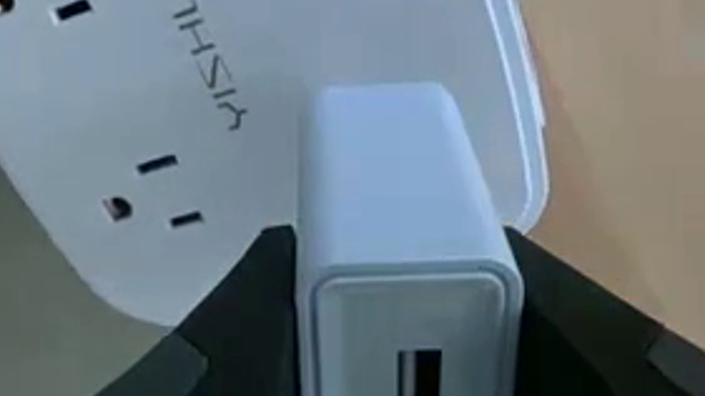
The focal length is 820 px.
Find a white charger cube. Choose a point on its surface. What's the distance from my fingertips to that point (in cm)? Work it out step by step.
Where the fingertips would meet: pixel (401, 265), depth: about 10.9 cm
White charger cube: pixel (395, 299), depth: about 7.9 cm
Ahead = object depth - fingertip depth = 7.9 - 10.9 = -3.0 cm
Right of the fingertips: about -0.3 cm
Down from the fingertips: about -0.2 cm
Distance = sqrt(ahead^2 + right^2 + down^2) = sqrt((-3.0)^2 + (-0.3)^2 + (-0.2)^2) = 3.0 cm
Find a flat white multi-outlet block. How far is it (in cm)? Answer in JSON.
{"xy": [196, 26], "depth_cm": 14.1}
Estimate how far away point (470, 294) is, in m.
0.079
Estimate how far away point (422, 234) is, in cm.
8.4
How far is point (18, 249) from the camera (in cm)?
127.8
